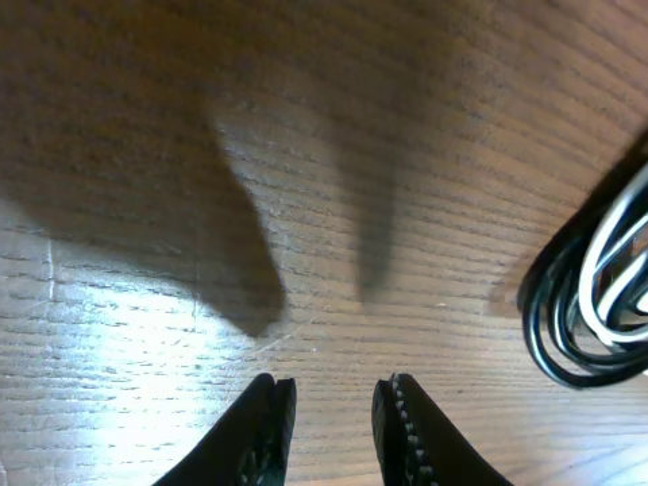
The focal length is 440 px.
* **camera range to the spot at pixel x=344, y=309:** 10.8 centimetres
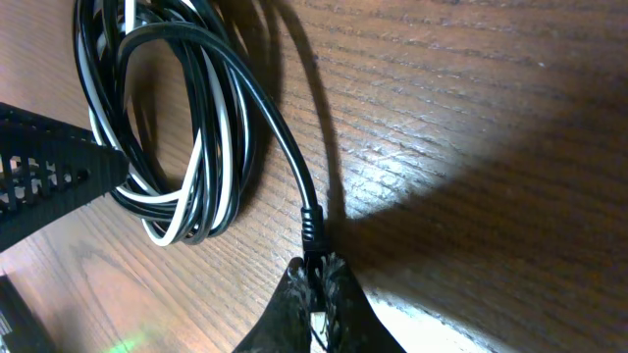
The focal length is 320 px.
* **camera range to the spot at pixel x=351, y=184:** 9.5 centimetres
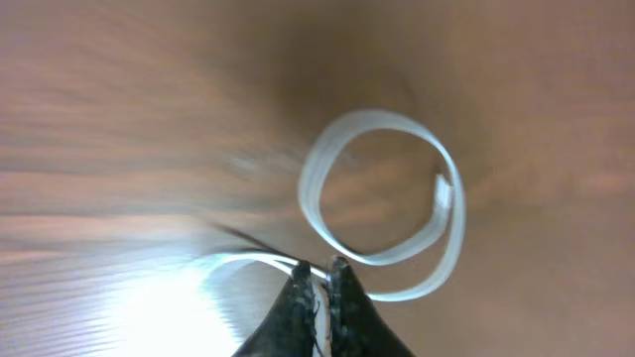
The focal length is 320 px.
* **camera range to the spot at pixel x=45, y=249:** 17.8 centimetres
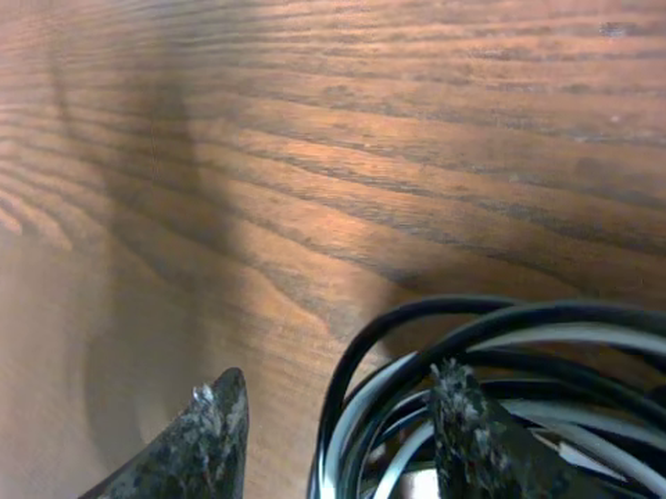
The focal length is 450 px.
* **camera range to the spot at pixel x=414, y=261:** 12.7 centimetres
